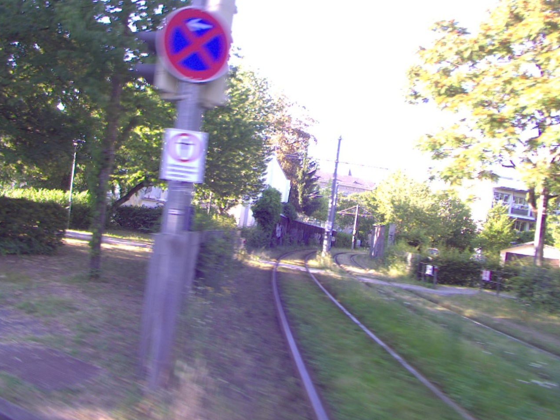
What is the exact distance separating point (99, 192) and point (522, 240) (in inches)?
1924

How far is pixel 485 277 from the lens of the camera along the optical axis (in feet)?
58.0

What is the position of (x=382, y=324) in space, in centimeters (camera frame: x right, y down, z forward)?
(190, 205, 794)

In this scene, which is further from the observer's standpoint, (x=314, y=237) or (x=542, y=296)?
(x=314, y=237)

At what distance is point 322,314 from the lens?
822cm

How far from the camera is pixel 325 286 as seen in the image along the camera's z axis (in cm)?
1355

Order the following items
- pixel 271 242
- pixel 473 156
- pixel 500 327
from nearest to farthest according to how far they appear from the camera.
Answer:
pixel 500 327 < pixel 473 156 < pixel 271 242

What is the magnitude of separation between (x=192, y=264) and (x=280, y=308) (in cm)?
242

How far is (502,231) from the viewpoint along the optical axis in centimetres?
4374

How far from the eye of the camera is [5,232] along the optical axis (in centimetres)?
974

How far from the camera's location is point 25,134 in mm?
10401

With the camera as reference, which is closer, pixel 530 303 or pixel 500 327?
pixel 500 327

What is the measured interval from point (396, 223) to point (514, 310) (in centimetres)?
2299

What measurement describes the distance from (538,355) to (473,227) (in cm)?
4309

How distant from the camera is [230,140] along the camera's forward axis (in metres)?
15.6

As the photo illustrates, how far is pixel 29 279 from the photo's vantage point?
7.12m

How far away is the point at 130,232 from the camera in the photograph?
27.2 m

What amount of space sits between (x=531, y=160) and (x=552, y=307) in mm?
7889

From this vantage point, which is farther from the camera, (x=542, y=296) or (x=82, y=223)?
(x=82, y=223)

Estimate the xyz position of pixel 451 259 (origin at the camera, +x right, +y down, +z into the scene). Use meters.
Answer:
(8.23, 2.28, 20.78)

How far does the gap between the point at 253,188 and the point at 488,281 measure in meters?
13.1

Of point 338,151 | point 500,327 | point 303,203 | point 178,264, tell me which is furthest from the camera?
point 303,203

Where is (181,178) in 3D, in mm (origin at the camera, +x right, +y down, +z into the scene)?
(-800, -243, 3500)
